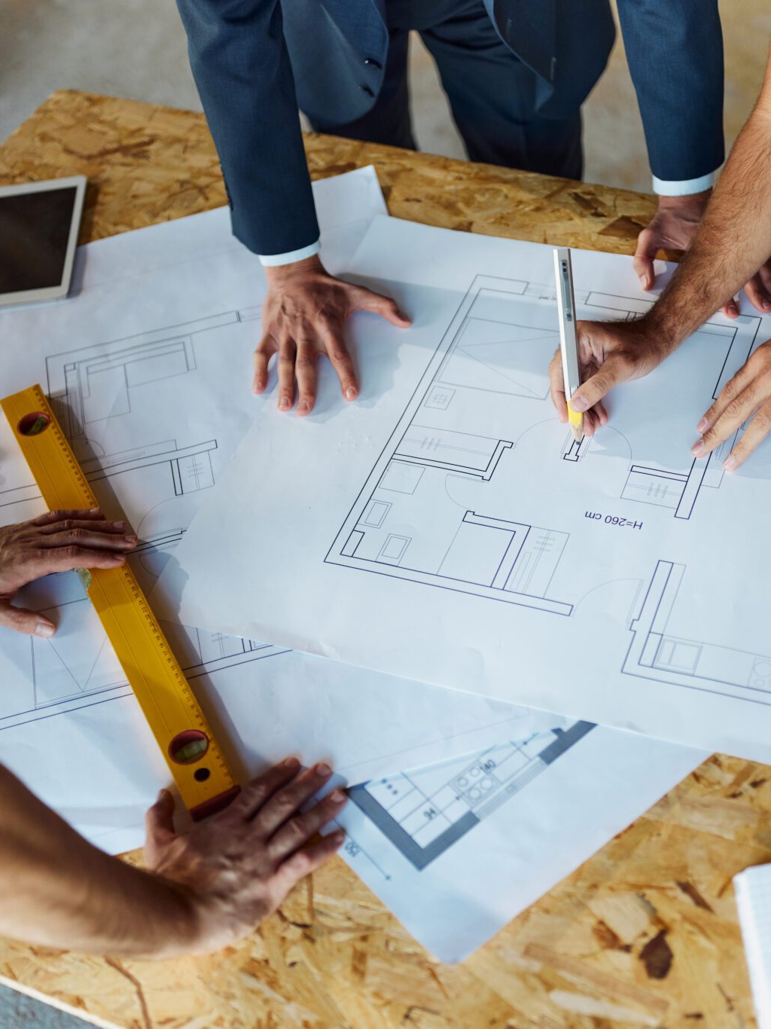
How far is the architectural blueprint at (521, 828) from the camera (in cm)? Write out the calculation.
Edges: (437, 958), (695, 749)
True size ≈ 31.8 cm
Size in pixels = √((695 - 437)² + (958 - 749)²) = 332 px
Focal length ≈ 950 px
Depth = focal length · true size / size in pixels = 950 · 31.8 / 332 = 91.0 cm
